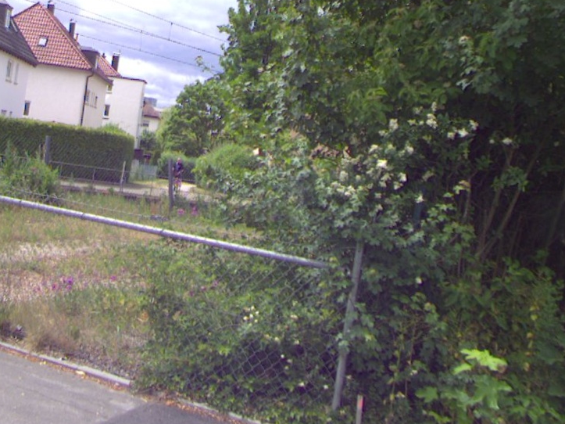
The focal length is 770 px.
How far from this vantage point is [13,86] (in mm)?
43516

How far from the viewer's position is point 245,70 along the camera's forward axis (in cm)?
4315

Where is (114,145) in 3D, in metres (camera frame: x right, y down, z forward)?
(-7.53, -2.84, 34.17)

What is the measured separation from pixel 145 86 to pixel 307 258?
7330 cm

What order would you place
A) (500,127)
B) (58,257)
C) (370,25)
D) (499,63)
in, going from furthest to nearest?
(58,257), (370,25), (500,127), (499,63)

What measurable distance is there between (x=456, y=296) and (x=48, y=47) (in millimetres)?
52560

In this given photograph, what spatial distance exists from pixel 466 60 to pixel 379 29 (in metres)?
0.88

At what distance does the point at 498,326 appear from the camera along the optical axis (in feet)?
15.2

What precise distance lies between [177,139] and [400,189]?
66227mm

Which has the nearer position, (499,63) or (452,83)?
(499,63)

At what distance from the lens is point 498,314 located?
4497mm

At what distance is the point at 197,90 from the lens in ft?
226

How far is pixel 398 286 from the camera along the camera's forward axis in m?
4.42

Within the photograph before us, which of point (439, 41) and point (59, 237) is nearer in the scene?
point (439, 41)

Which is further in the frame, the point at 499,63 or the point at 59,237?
the point at 59,237

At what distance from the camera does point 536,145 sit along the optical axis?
15.7 feet

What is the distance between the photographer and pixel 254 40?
4117cm

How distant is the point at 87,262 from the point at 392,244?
505cm

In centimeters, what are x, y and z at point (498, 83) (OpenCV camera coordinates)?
(105, -63, 414)

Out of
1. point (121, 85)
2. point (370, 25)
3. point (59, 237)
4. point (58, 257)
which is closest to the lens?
point (370, 25)

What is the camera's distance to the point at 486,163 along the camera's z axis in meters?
5.02

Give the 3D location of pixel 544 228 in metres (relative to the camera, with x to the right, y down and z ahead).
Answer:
(1.80, 0.09, 5.99)

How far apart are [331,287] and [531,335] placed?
3.83 ft
